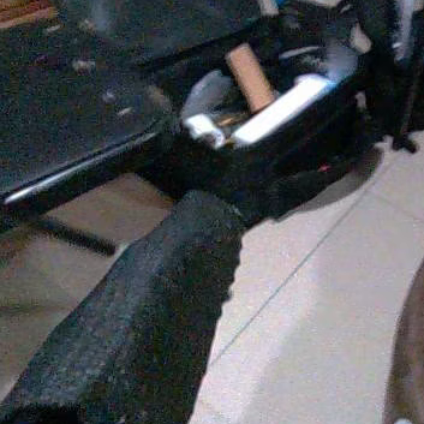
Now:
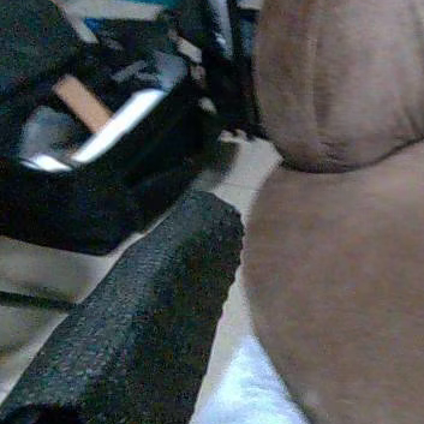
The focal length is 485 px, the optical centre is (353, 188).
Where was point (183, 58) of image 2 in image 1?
[355, 51]
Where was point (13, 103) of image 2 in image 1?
[192, 61]
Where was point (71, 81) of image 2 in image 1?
[245, 50]
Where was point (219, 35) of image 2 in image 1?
[397, 36]
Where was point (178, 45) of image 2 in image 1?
[355, 38]
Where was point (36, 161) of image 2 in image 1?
[194, 120]
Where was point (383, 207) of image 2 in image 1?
out of view
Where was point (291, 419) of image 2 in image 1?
out of view
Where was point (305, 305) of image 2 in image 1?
out of view
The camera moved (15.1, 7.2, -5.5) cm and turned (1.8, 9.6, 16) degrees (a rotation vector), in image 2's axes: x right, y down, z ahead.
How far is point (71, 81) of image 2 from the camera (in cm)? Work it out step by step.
In image 1: (245, 50)
Lens distortion: small
Without the rotation = (245, 50) rotated by (-1.8, -9.6, -16) degrees = (123, 107)
Parallax in x = 123 - 71 = 52 px
Pixels from centre = 123 - 353 = -230 px
Depth = (focal length * move right - pixels from centre * move ahead) / parallax = (485 * 15.1 - (-230) * (-5.5)) / 52 = (7323.5 - 1265) / 52 = 6058.5 / 52 = 116.5 cm
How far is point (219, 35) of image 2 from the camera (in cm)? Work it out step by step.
In image 1: (397, 36)
Lens distortion: small
Without the rotation = (397, 36) rotated by (-1.8, -9.6, -16) degrees = (275, 57)
Parallax in x = 275 - 219 = 56 px
Pixels from centre = 275 - 353 = -78 px
Depth = (focal length * move right - pixels from centre * move ahead) / parallax = (485 * 15.1 - (-78) * (-5.5)) / 56 = (7323.5 - 429) / 56 = 6894.5 / 56 = 123.1 cm
